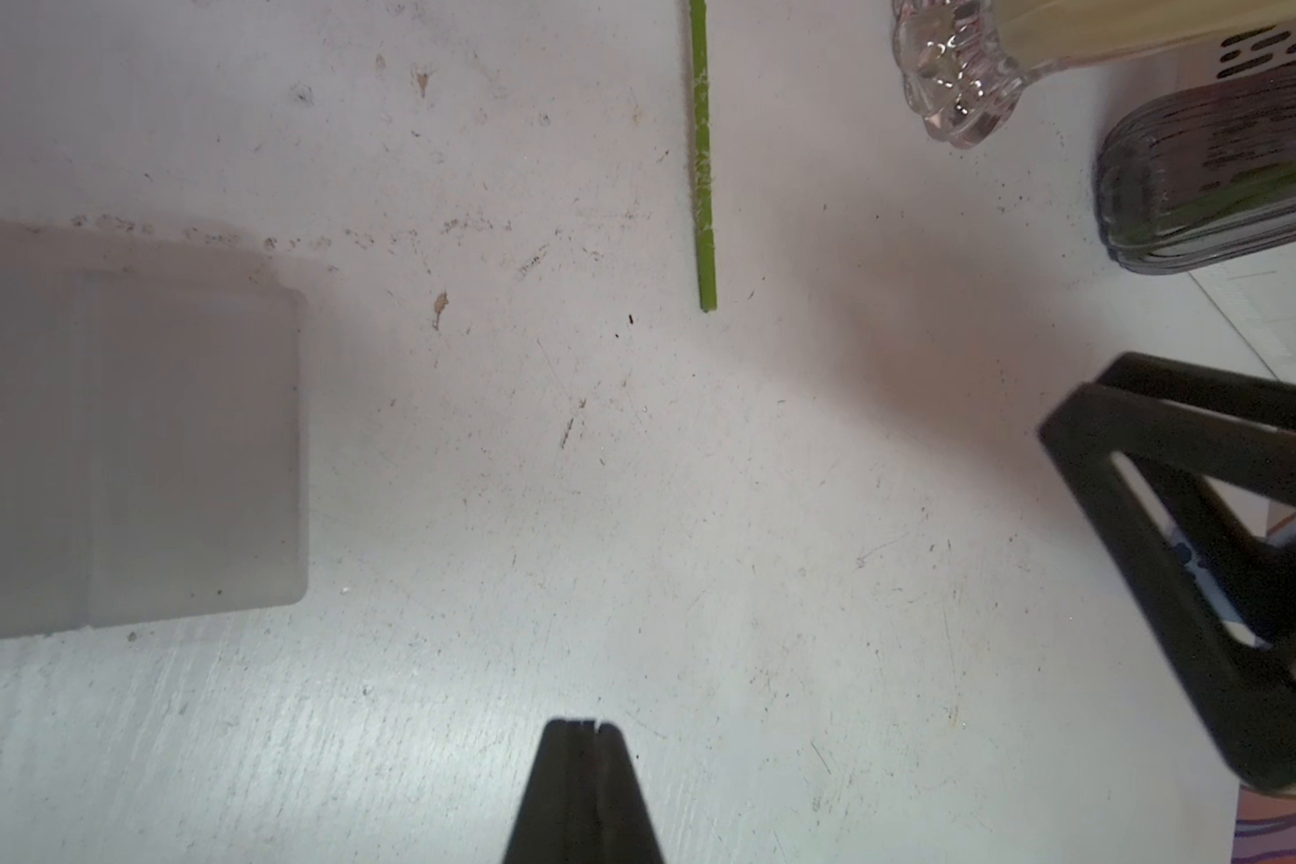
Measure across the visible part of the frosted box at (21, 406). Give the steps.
Real size ~ 8.4 cm
Edges: (21, 226), (21, 635)
Apparent size = 635 - 226 = 409 px
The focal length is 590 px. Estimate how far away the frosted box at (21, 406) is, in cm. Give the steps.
Depth = focal length * real size / apparent size = 590 * 8.4 / 409 = 12.1 cm
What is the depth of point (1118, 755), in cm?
39.8
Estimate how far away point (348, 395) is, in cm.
16.6
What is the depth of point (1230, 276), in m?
0.431
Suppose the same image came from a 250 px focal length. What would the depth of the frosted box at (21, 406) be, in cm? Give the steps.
Depth = focal length * real size / apparent size = 250 * 8.4 / 409 = 5.1 cm
